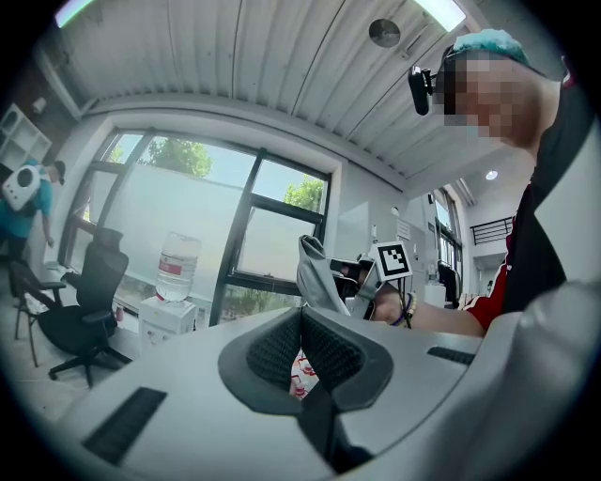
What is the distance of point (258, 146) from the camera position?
1674mm

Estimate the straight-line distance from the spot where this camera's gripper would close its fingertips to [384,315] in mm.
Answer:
187

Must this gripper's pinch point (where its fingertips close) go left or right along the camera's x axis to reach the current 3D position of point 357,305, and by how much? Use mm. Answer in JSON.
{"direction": "right", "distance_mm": 89}

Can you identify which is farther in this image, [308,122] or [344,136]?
[344,136]

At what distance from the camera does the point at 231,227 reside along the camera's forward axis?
137.9 centimetres

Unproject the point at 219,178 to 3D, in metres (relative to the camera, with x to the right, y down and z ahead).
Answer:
(-1.048, -0.765, 1.567)

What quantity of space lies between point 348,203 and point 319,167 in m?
0.726

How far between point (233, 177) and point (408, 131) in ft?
7.727

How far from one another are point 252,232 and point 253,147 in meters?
1.189

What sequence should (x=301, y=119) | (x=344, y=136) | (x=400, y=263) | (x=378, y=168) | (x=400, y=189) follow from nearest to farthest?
1. (x=400, y=263)
2. (x=301, y=119)
3. (x=344, y=136)
4. (x=378, y=168)
5. (x=400, y=189)

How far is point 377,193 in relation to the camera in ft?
6.360

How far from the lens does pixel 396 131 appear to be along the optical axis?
1399 millimetres

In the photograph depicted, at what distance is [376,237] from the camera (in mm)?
1067

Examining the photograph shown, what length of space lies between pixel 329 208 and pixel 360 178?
0.673 meters

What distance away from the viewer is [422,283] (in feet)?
4.046

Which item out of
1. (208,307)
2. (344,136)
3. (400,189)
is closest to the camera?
(208,307)

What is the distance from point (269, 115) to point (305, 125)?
0.471 metres

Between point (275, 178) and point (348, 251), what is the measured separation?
53.37 inches

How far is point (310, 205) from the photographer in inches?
75.67

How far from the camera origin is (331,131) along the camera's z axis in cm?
165.3

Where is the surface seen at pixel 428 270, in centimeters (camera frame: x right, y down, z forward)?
(153.0, 37.2, 137.0)

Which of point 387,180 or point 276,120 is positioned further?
point 387,180

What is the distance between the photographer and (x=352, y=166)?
1856 mm

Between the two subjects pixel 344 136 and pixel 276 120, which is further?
pixel 344 136

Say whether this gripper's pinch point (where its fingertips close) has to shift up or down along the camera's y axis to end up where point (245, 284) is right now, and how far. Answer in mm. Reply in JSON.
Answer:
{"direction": "down", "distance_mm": 411}

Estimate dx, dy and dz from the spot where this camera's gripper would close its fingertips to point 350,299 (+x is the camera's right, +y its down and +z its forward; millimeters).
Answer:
(78, 53, 126)

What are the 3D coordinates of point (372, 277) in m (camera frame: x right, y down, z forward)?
(0.119, 0.065, 0.223)
